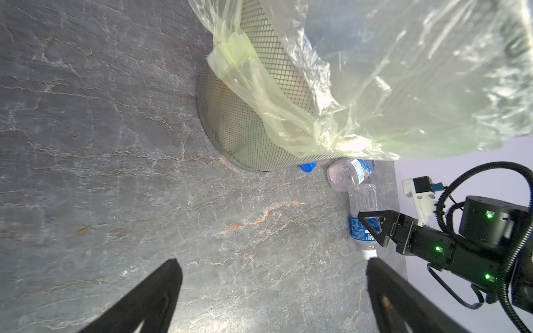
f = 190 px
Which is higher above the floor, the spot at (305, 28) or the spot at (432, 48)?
spot at (432, 48)
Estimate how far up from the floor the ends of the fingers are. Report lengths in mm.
186
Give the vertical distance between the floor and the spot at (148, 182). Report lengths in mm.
0
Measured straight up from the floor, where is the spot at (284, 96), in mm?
174
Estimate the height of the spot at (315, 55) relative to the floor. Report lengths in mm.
223
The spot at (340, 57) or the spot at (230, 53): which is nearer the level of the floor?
spot at (230, 53)
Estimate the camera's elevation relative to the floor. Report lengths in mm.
270
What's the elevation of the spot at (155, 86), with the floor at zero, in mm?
0
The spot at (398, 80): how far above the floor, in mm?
245
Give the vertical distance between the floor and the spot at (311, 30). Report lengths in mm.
227
